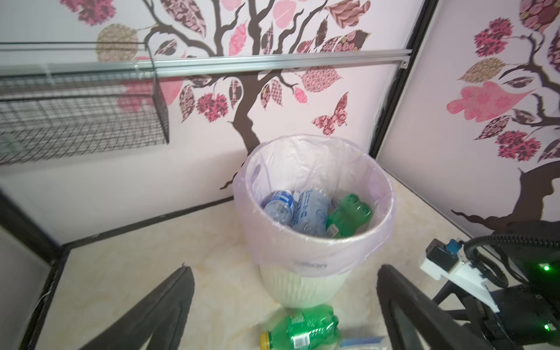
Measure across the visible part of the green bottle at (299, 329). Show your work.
Physical size: about 15.6 cm
Edges: (260, 337), (337, 323)
Size in pixels = sqrt((337 - 260)^2 + (337 - 323)^2) = 78 px
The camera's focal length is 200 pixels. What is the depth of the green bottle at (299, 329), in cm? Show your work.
Depth = focal length * physical size / size in pixels = 200 * 15.6 / 78 = 40.0 cm
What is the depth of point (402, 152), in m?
0.86
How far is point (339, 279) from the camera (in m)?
0.36
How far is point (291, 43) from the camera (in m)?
0.55
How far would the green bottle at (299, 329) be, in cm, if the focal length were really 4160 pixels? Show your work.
Depth = focal length * physical size / size in pixels = 4160 * 15.6 / 78 = 832.0 cm
